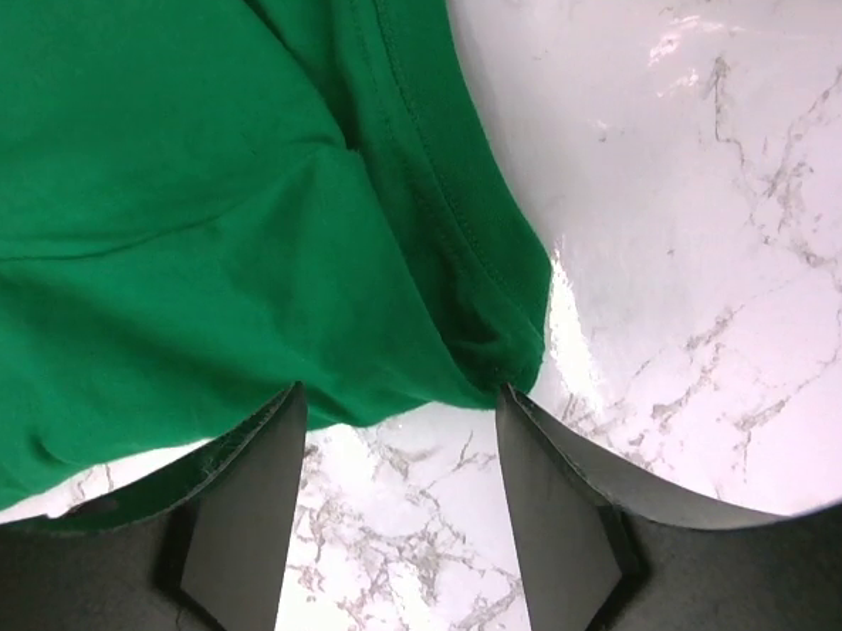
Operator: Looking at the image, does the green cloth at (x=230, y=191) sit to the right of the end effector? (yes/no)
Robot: no
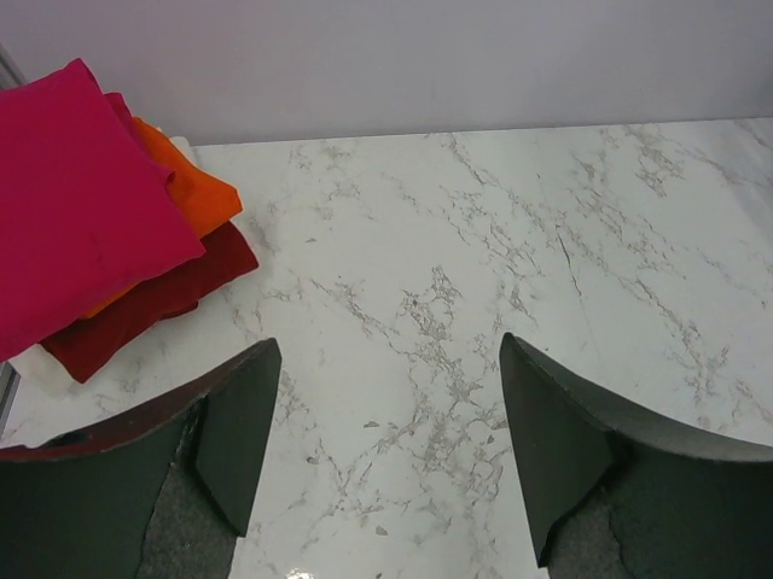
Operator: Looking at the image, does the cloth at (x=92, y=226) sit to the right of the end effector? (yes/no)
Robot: no
